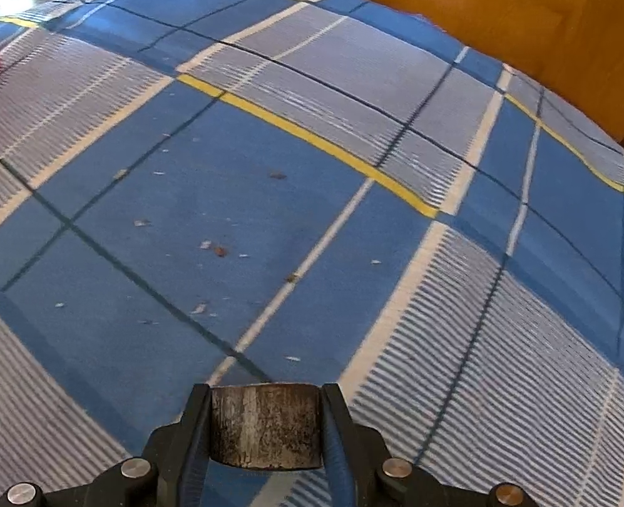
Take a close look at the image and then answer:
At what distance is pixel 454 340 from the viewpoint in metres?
0.150

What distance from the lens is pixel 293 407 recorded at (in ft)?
0.327

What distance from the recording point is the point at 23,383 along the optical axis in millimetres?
110

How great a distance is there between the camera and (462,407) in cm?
13.6

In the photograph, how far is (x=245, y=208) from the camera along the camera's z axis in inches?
6.53

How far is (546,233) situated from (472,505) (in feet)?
0.564

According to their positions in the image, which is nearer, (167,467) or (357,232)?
(167,467)

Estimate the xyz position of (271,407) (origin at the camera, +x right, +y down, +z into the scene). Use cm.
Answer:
(-1.0, 4.1, 9.8)

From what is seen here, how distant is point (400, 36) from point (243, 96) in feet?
0.516

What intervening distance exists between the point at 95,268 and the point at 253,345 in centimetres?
7.3

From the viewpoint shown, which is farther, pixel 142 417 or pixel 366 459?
pixel 142 417

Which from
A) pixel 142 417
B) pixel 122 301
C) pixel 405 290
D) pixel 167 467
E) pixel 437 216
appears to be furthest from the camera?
pixel 437 216

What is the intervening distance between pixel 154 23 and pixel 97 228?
0.189 metres

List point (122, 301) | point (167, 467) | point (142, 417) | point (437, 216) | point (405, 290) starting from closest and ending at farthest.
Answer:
point (167, 467)
point (142, 417)
point (122, 301)
point (405, 290)
point (437, 216)

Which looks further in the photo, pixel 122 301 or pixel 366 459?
pixel 122 301

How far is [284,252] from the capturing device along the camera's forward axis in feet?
0.519

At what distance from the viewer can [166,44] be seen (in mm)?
223

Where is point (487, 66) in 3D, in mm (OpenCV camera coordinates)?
(150, -157, 271)

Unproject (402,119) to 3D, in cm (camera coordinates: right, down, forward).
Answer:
(5.5, -7.9, 21.4)

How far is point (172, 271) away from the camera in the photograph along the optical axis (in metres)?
0.145

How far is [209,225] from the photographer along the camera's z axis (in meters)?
0.159

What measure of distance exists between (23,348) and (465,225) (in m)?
0.206

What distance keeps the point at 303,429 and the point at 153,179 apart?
129 millimetres
